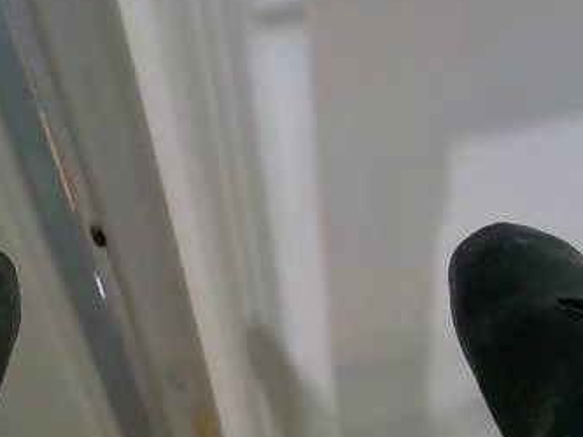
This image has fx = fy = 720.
need distance the point at x=130, y=161 to the point at x=112, y=420
A) 16.0 cm
B) 32.0 cm
A)
need distance the point at x=11, y=144 to the point at x=175, y=310
A) 18.3 cm
B) 8.3 cm
C) 3.8 cm
B)
need distance the point at x=53, y=4 to the point at x=102, y=88
A) 2.7 cm
B) 4.3 cm
A)
What is the distance between the camera and the point at x=53, y=4?
A) 19.2 cm
B) 31.2 cm
C) 11.8 cm
A)
The point at x=112, y=420 is how far from the camera?
A) 32.6 cm
B) 17.6 cm
C) 60.6 cm
A)
If you measured from the camera, would the point at x=175, y=310 or the point at x=102, y=88 be closer?
A) the point at x=175, y=310
B) the point at x=102, y=88
B)
